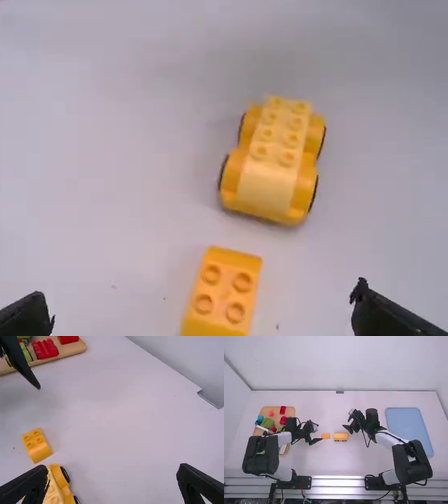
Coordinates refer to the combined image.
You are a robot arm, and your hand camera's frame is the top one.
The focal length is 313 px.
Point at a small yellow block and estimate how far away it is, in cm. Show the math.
Pixel: (221, 307)
Edges: (189, 302), (252, 316)
Span in the image = sqrt((252 - 189)**2 + (316 - 302)**2) = 65 px
Actual span ~ 3.1 cm
Depth = focal length * actual span / span in the image = 313 * 3.1 / 65 = 14.9 cm
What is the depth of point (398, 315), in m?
0.074
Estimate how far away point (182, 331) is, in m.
0.152
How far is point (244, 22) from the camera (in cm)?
36.0
